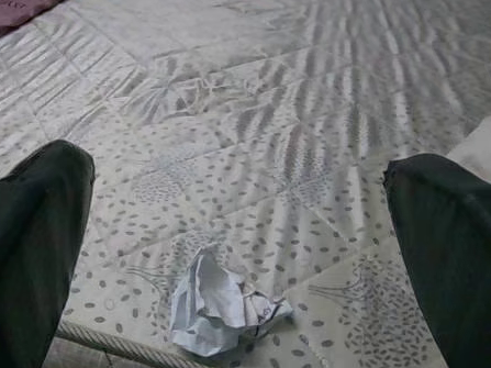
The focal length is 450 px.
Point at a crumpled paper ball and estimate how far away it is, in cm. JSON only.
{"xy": [220, 305], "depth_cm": 31.8}
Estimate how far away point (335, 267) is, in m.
0.38
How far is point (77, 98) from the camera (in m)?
0.65
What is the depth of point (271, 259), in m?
0.39
